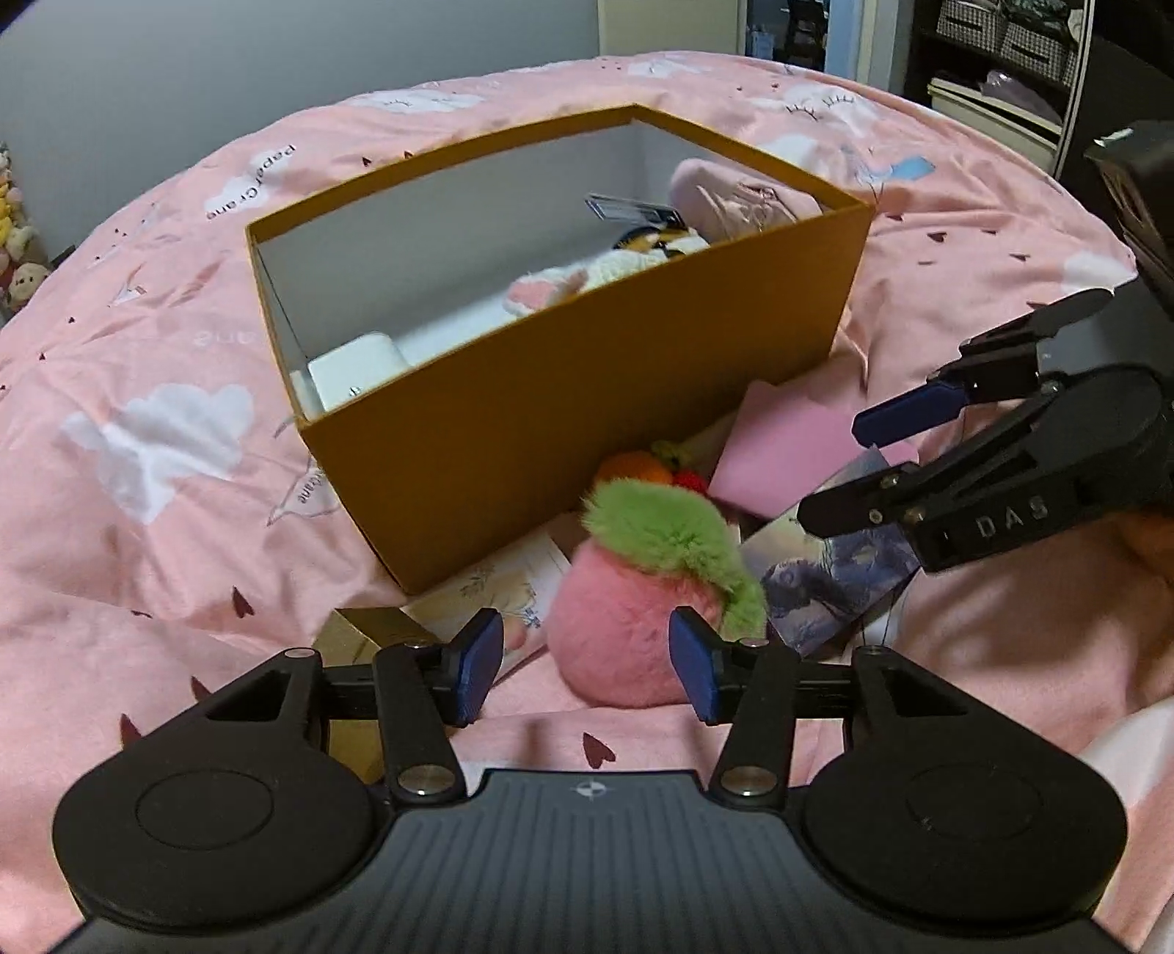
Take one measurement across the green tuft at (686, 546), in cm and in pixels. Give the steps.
Physical span ≈ 8.1 cm
Edges: (602, 483), (764, 606)
Span in pixels = √((764 − 602)² + (606 − 483)²) = 203 px
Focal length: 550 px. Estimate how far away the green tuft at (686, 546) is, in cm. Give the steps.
Distance = focal length × physical span ÷ span in pixels = 550 × 8.1 ÷ 203 = 21.9 cm
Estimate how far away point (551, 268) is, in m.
0.396
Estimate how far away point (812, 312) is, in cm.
28.0
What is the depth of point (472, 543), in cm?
24.0
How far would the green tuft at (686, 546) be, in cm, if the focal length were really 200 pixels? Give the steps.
Distance = focal length × physical span ÷ span in pixels = 200 × 8.1 ÷ 203 = 8.0 cm
